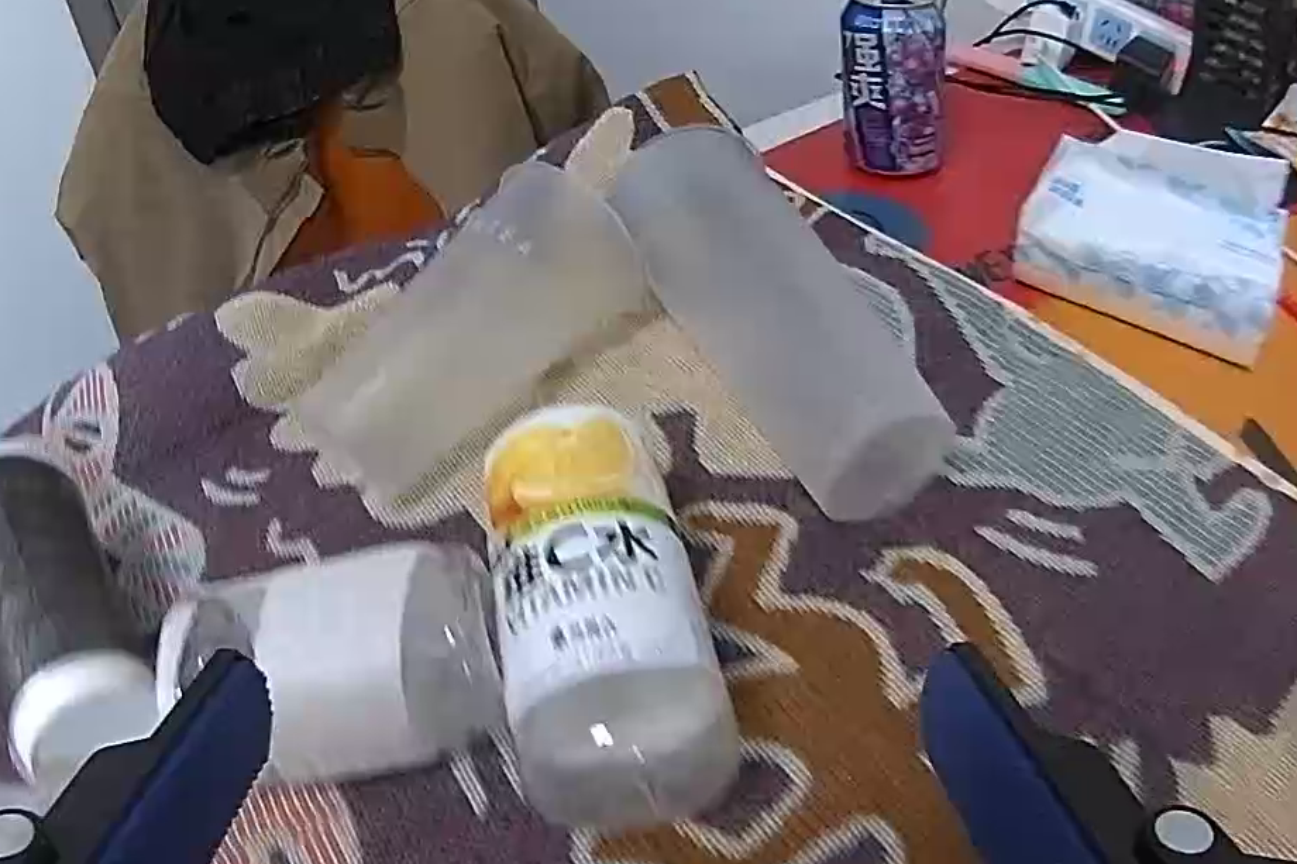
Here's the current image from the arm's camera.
If the gripper were directly over the yellow-capped vitamin bottle at x=599, y=630 but should be over the jacket at x=310, y=109, which way should it shift to correct the error, right or left? Left.
If a robot cleared objects in order of distance from the camera, nearest first, would the jacket at x=310, y=109 be cleared before the tall frosted cup at x=783, y=327? No.
In a left-to-right scan of the image, is the jacket at x=310, y=109 met before or after the midpoint? Before.
If both sat the same distance from one lamp, which of the jacket at x=310, y=109 or the yellow-capped vitamin bottle at x=599, y=630 would cast the larger shadow? The jacket.
The left gripper takes the jacket at x=310, y=109 and the right gripper takes the yellow-capped vitamin bottle at x=599, y=630, both held across their width. Which gripper is closed further, left arm or right arm? Right arm.
For a loop over y counting up from 0 in top-left-origin pixel coordinates, which is reached first, the tall frosted cup at x=783, y=327 or the yellow-capped vitamin bottle at x=599, y=630? The tall frosted cup.
